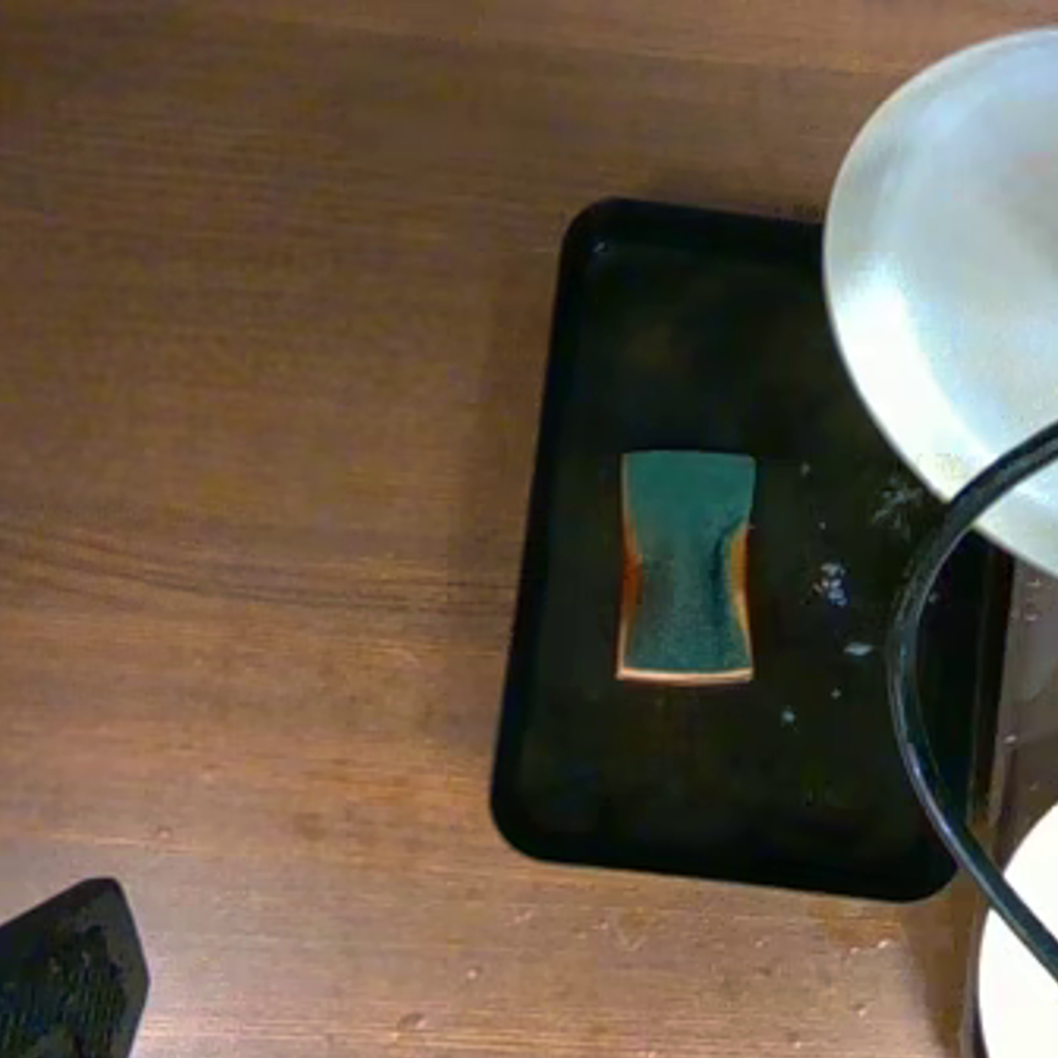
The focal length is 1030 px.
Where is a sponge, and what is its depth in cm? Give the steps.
Location: (688, 489)
Edge pixels: (684, 682), (688, 455)
Apparent span = √((688 − 684)² + (682 − 455)²) = 227 px
True span ≈ 9.3 cm
Depth = focal length × true span ÷ apparent span = 1030 × 9.3 ÷ 227 = 42.2 cm
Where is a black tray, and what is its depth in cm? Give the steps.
Location: (735, 782)
Edge pixels: (717, 876), (793, 222)
Apparent span = √((793 − 717)² + (876 − 222)²) = 658 px
True span ≈ 28.0 cm
Depth = focal length × true span ÷ apparent span = 1030 × 28.0 ÷ 658 = 43.8 cm
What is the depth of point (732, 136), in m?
0.473
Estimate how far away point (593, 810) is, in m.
0.436
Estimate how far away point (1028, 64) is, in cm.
24.4
